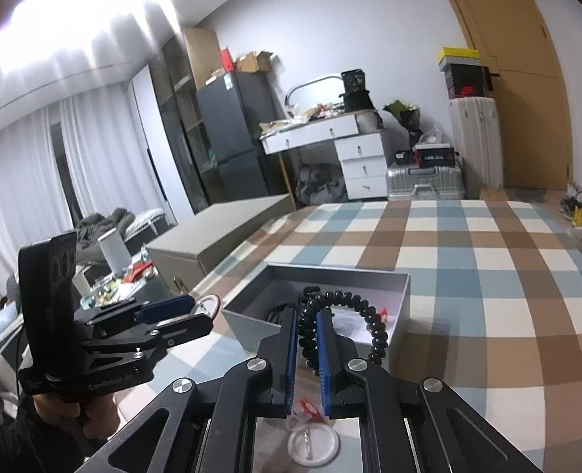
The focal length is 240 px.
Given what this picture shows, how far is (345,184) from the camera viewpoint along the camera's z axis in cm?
198.9

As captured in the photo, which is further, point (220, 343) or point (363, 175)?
point (363, 175)

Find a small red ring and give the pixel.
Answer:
(305, 407)

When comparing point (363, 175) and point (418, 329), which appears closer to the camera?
point (418, 329)

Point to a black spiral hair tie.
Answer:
(363,310)

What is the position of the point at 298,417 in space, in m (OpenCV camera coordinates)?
(0.004, 0.151, 0.164)

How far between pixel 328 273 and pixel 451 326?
0.15 meters

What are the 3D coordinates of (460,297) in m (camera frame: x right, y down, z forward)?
(0.208, 0.073, 0.242)

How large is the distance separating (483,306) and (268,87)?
254.2 cm

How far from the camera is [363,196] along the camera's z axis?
5.824 ft

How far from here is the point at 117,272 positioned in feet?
3.47

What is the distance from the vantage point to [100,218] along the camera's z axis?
70.66 inches

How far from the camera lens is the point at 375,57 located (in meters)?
1.54

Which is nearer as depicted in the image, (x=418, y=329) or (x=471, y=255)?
(x=418, y=329)

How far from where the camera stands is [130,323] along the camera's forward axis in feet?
0.59

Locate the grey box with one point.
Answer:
(403, 295)

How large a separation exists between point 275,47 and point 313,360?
2.64 meters

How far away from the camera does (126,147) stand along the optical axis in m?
2.68

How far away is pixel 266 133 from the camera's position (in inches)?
77.18

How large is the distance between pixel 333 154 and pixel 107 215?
288.6 centimetres
